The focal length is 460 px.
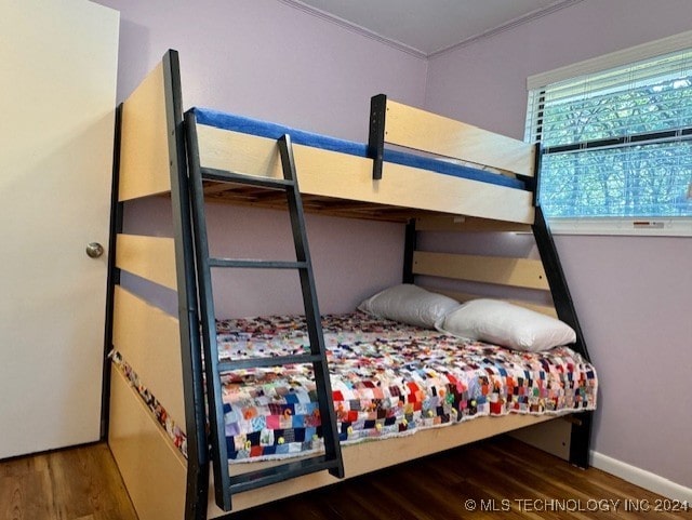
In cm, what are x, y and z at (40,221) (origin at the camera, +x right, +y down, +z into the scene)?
(-136, -17, 205)

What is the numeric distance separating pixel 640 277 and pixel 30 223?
279 cm

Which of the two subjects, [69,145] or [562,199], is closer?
[69,145]

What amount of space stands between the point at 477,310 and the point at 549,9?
1769 millimetres

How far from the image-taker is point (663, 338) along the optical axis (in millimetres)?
2109

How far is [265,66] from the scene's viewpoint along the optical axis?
2695mm

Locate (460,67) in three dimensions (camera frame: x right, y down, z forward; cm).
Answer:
(78, -132, 317)

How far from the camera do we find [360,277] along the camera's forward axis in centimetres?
316

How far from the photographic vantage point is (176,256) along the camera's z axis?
1.25m

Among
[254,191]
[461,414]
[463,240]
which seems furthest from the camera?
[463,240]

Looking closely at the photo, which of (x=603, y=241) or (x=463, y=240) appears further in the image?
(x=463, y=240)

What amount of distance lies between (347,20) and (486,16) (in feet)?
2.79

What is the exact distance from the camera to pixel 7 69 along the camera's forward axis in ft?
6.40

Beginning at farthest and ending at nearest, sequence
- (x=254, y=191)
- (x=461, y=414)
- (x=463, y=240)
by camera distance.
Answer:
(x=463, y=240), (x=254, y=191), (x=461, y=414)

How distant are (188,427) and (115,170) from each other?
1540mm

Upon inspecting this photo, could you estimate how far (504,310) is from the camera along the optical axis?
90.5 inches

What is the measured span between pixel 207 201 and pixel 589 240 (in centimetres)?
202

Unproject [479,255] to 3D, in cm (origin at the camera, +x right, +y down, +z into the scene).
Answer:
(84, -3, 291)

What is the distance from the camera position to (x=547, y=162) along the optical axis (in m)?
2.63

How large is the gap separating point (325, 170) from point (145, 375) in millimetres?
953

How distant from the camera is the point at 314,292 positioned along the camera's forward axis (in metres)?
1.36

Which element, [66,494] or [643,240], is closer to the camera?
[66,494]

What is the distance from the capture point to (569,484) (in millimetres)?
2135
